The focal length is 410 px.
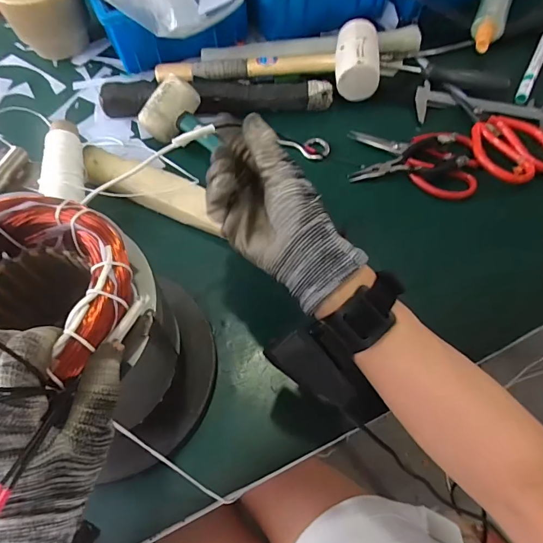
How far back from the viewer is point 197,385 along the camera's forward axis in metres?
0.37

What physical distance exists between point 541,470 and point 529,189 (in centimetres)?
30.4

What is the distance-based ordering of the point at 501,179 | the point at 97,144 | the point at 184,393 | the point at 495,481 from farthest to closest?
the point at 97,144 > the point at 501,179 > the point at 184,393 > the point at 495,481

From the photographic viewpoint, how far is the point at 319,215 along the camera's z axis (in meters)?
0.29

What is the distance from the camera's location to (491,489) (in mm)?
279

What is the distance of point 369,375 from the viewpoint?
0.30 m

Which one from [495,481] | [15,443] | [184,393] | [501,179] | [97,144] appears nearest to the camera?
[15,443]

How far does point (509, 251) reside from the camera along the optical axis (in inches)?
17.84

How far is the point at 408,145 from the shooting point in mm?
499

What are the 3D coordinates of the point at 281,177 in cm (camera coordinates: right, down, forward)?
(0.7, -6.7, 29.7)

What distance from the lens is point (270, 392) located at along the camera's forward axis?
373mm

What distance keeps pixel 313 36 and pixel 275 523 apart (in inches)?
26.68

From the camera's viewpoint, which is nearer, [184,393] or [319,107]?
[184,393]

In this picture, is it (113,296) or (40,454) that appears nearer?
(40,454)

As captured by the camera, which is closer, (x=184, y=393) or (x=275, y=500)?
(x=184, y=393)

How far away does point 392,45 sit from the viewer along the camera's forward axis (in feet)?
1.86

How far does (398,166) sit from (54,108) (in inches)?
18.16

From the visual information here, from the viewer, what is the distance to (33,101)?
1.869 feet

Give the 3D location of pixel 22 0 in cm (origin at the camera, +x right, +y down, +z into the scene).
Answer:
(-31.9, -34.7, 54.1)

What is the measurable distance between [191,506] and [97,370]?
0.601ft

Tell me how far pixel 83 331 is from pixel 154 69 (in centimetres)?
46.9

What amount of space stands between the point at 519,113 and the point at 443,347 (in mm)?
385

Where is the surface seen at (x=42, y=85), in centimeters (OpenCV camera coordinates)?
(-31.8, -25.7, 58.0)
